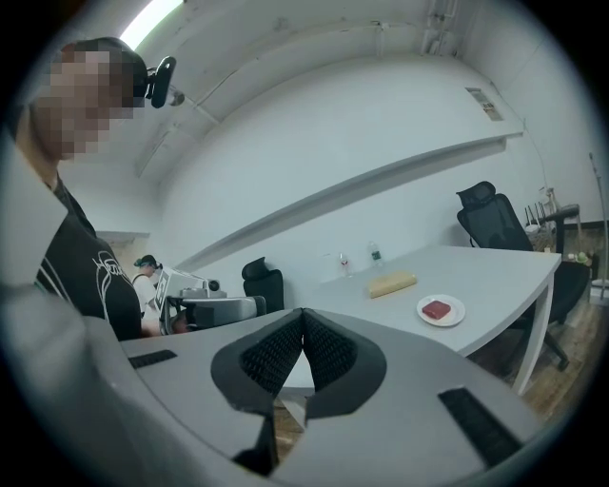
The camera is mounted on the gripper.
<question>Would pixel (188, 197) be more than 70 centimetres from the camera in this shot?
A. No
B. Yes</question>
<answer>B</answer>
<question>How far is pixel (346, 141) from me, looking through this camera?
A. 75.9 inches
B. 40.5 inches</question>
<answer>B</answer>
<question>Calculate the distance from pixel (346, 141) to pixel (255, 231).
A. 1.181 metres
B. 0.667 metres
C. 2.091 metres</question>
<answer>A</answer>
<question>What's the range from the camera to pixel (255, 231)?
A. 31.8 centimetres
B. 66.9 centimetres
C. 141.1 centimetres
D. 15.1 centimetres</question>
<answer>C</answer>
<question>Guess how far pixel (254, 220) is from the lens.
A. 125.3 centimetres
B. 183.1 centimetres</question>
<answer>A</answer>
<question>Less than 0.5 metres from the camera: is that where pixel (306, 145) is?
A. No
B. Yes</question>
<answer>A</answer>
